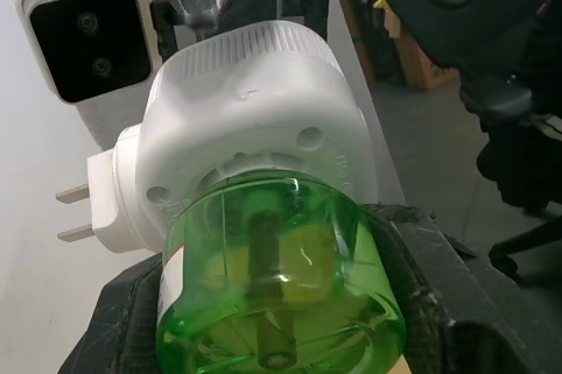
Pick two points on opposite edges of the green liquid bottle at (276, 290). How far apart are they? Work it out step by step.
Physical size ~ 3.7 cm
Endpoints: (161, 290), (390, 290)
Size in pixels = 390 - 161 = 229 px
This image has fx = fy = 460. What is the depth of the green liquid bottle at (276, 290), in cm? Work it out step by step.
Depth = focal length * physical size / size in pixels = 460 * 3.7 / 229 = 7.4 cm
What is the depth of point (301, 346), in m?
0.076
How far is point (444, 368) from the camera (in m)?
0.063
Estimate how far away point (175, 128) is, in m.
0.091
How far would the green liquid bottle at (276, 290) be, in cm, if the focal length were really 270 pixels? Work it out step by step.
Depth = focal length * physical size / size in pixels = 270 * 3.7 / 229 = 4.4 cm
